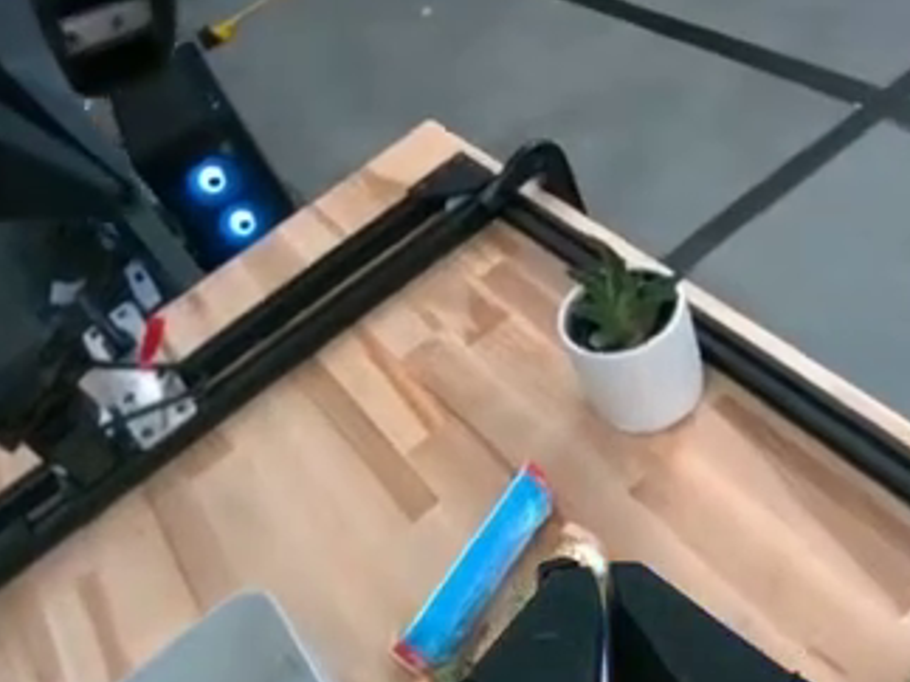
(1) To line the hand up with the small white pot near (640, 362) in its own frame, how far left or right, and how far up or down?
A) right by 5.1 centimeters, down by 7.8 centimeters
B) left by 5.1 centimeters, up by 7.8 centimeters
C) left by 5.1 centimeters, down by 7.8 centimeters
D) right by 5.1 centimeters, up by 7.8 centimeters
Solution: A)
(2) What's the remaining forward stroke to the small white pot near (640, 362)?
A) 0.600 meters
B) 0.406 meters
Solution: B)
